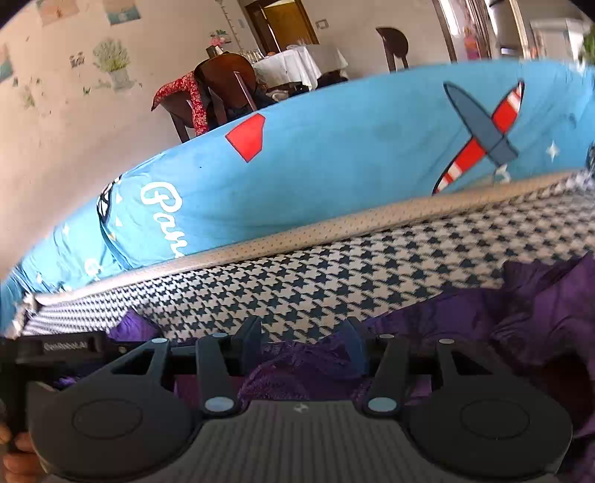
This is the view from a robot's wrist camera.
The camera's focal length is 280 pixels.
* **depth diff pixel [183, 130] - pixel [199, 347]:** 1566mm
* **depth diff pixel [170, 163] - pixel [524, 306]:** 245mm
* **distance from camera to pixel [324, 152]:** 321mm
* **depth of pixel [498, 67]:** 221mm
* **pixel [436, 149] camera distance:** 287mm
* **pixel [436, 149] ↔ pixel [524, 306] distance:** 228mm
